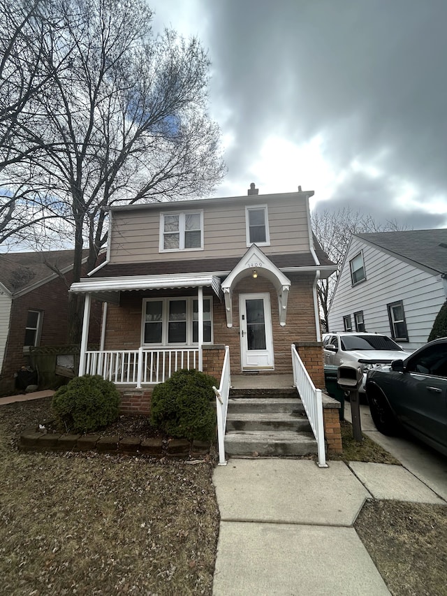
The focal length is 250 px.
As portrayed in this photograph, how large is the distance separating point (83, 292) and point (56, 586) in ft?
18.7

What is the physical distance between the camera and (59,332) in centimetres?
1248

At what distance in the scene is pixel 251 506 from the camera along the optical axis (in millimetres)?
2852

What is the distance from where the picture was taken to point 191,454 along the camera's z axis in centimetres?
393

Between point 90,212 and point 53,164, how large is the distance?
245cm

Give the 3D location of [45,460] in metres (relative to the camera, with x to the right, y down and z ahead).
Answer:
(-2.77, 2.53, 3.94)

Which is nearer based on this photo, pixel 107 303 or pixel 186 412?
pixel 186 412

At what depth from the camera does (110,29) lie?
27.7 feet

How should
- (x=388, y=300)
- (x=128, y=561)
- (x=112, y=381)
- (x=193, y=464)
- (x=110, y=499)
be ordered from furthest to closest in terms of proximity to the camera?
1. (x=388, y=300)
2. (x=112, y=381)
3. (x=193, y=464)
4. (x=110, y=499)
5. (x=128, y=561)

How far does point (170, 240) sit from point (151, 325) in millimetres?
2938

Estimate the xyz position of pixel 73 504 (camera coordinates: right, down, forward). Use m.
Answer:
(-1.74, 2.40, 2.93)

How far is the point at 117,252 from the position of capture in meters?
8.64

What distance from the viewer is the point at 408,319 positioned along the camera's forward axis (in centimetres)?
896

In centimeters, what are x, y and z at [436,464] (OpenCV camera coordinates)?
(318, 248, 377)

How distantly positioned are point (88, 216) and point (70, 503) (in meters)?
6.81

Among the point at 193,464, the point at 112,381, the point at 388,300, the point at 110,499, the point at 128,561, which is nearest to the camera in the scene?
the point at 128,561

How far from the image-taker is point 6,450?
4379 millimetres

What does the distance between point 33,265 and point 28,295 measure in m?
3.26

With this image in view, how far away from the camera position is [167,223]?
28.5 feet

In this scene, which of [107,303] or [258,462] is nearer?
[258,462]

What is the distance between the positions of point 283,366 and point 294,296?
1.99 meters

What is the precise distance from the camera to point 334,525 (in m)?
2.53

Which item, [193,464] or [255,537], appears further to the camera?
[193,464]
